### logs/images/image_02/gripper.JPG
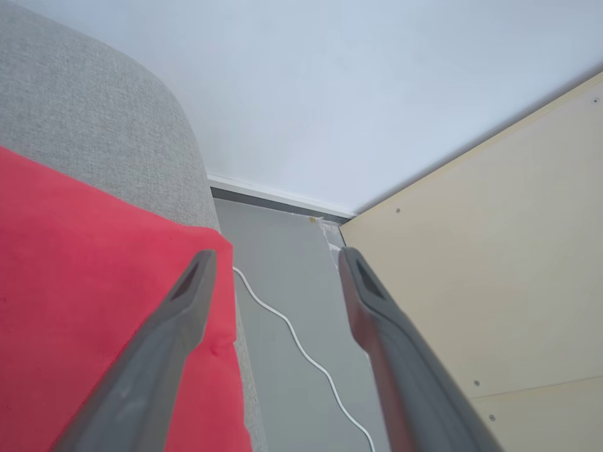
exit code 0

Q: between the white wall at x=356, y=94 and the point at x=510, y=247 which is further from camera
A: The point at x=510, y=247 is deeper.
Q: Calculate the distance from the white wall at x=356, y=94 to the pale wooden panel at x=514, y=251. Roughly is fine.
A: I'd say 19 inches.
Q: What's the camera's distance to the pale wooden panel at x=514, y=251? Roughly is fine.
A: 27 inches from the camera.
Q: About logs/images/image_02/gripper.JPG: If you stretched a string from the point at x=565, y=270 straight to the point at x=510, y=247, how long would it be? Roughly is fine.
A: Looks like 4 inches.
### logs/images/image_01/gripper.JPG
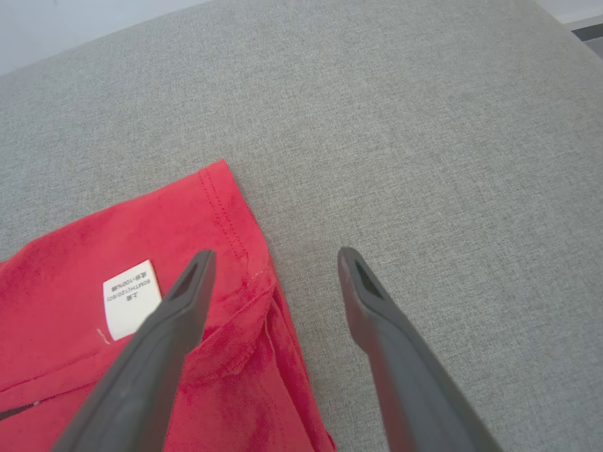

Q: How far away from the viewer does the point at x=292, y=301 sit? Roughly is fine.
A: Somewhere near 6 inches.
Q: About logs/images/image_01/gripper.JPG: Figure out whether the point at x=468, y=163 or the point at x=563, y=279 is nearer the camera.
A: The point at x=563, y=279 is the nearer one.
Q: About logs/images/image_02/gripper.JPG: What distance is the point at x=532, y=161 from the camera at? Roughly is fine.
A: Its depth is about 28 inches.
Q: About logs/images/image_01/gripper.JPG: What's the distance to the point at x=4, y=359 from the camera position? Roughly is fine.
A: Somewhere near 6 inches.
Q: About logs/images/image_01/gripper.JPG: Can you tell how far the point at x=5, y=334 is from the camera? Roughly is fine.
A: It's about 6 inches away.
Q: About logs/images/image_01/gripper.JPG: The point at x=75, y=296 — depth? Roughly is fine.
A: The point at x=75, y=296 sits about 7 inches away.
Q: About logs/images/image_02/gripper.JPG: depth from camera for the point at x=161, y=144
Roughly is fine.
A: Somewhere near 10 inches.
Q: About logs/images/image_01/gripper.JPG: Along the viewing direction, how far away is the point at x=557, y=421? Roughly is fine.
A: Around 5 inches.
